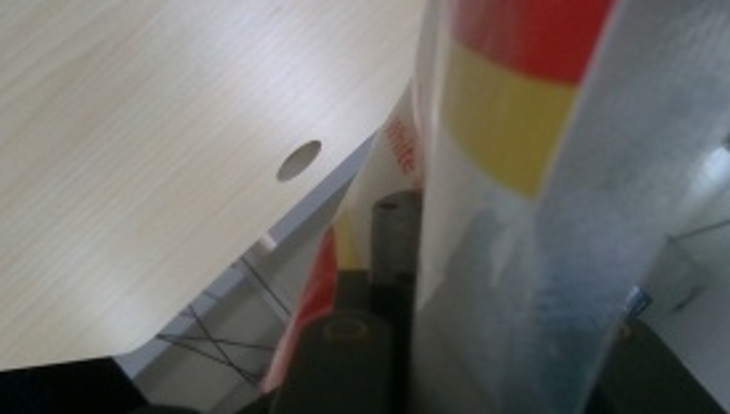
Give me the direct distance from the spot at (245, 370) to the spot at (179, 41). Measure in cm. Close to 151.1 cm.
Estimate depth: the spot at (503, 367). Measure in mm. It's roughly 66 mm from the lens.
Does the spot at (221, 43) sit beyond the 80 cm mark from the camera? No.
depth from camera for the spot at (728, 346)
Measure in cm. It's about 283.6 cm away.
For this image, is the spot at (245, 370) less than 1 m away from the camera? No.
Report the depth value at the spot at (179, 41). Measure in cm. Depth: 28.4 cm.
